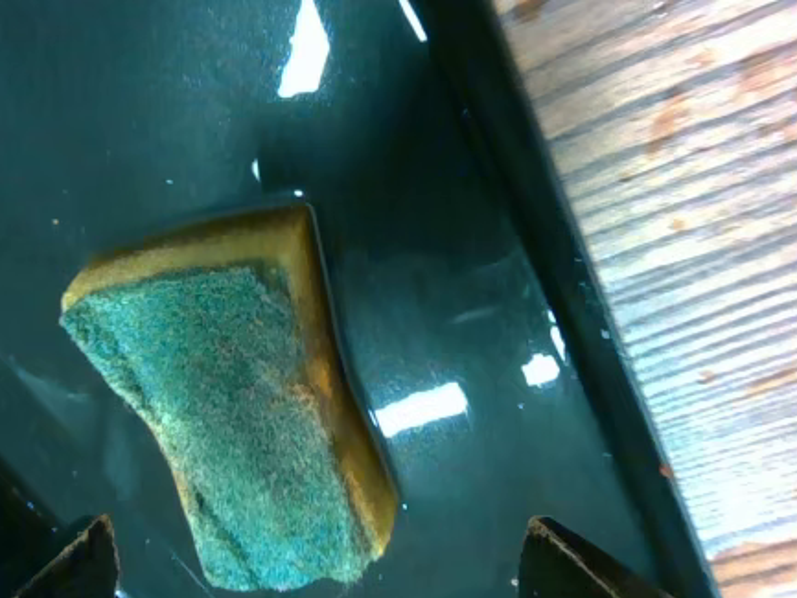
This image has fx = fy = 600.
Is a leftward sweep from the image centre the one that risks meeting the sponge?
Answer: yes
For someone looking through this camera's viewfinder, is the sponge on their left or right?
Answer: left
